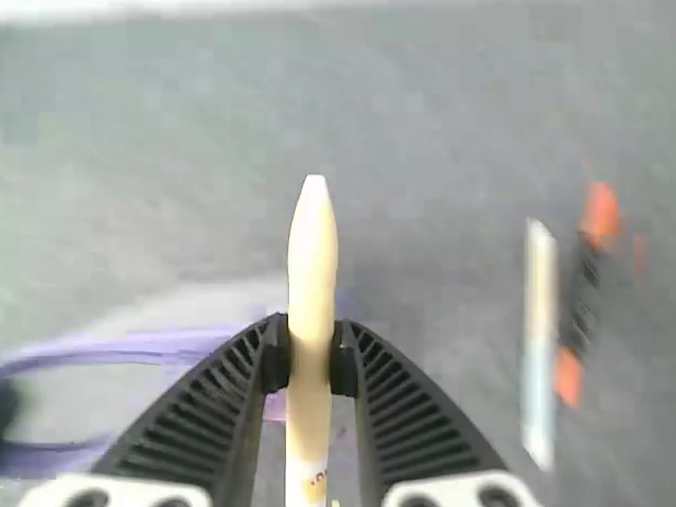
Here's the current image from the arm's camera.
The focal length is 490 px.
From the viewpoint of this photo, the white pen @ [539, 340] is 0.33 m away.
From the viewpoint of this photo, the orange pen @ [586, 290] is 0.33 m away.
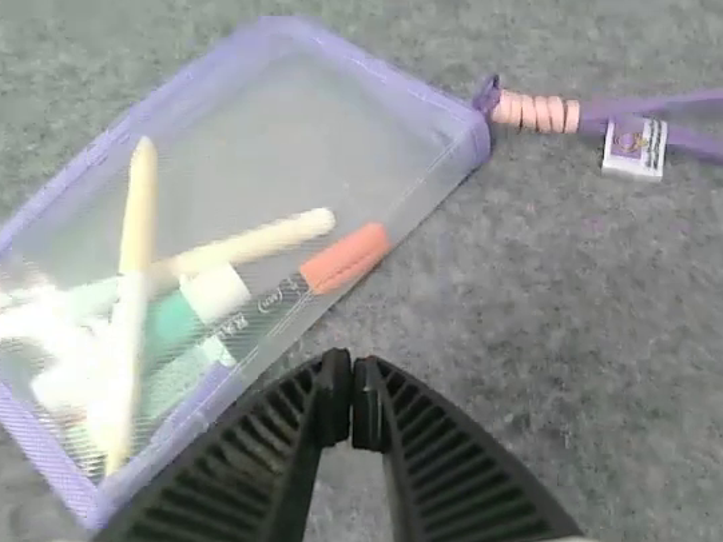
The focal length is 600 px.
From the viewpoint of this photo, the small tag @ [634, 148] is 0.29 m away.
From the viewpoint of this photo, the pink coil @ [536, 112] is 0.29 m away.
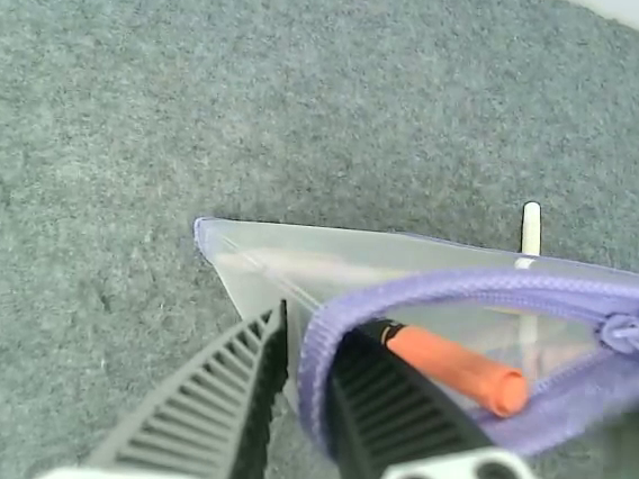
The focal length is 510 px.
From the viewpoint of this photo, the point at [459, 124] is 0.39 m away.
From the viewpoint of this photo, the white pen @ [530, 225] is 0.38 m away.
